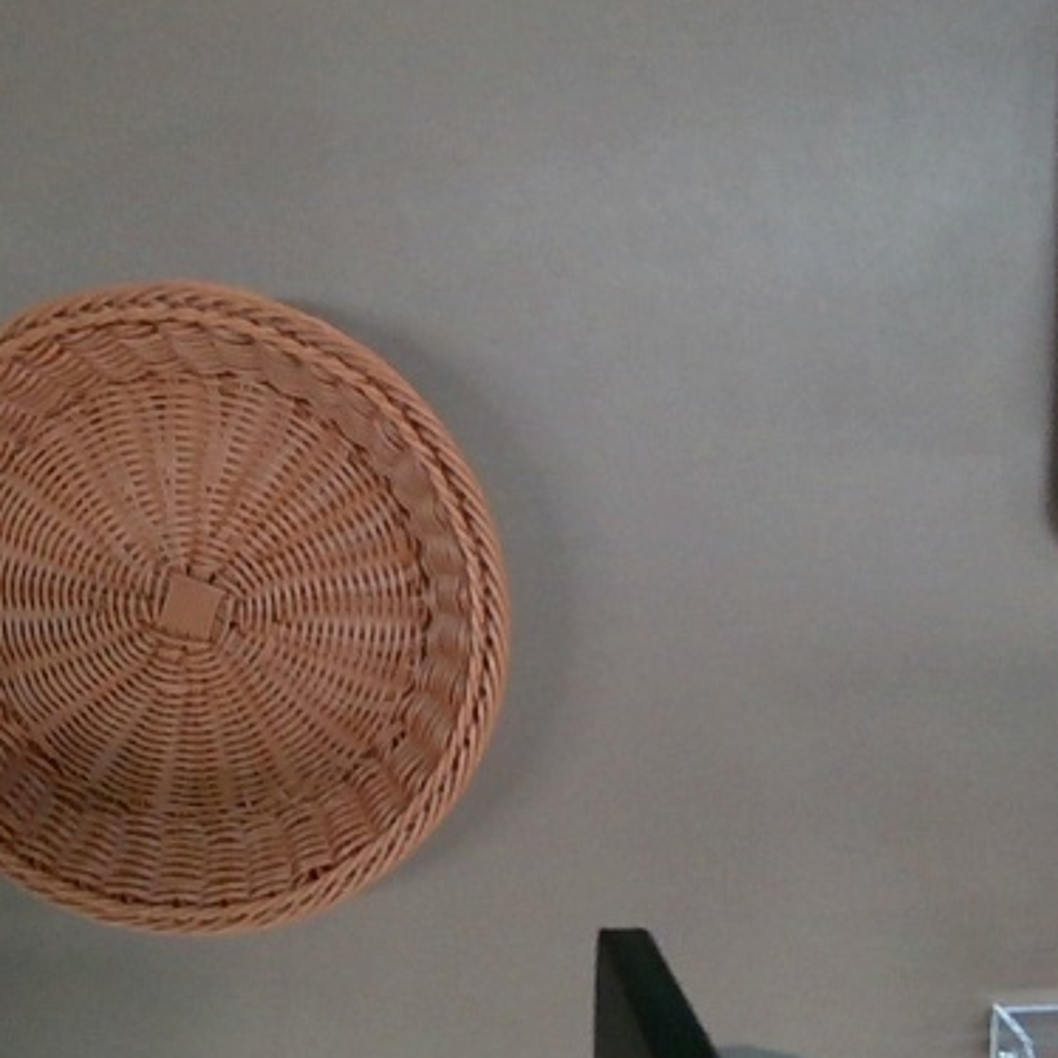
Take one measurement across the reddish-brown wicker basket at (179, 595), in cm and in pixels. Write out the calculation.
True size ≈ 29.0 cm
Opposite edges: (179, 284), (179, 929)
Size in the image = 929 - 284 = 645 px
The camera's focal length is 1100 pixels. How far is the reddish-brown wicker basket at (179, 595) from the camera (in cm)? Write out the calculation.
Depth = focal length × true size / size in the image = 1100 × 29.0 / 645 = 49.5 cm
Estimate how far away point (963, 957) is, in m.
0.56
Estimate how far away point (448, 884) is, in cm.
56.0
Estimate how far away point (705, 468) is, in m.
0.52
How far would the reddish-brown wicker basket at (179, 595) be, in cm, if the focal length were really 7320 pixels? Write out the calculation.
Depth = focal length × true size / size in the image = 7320 × 29.0 / 645 = 329.1 cm
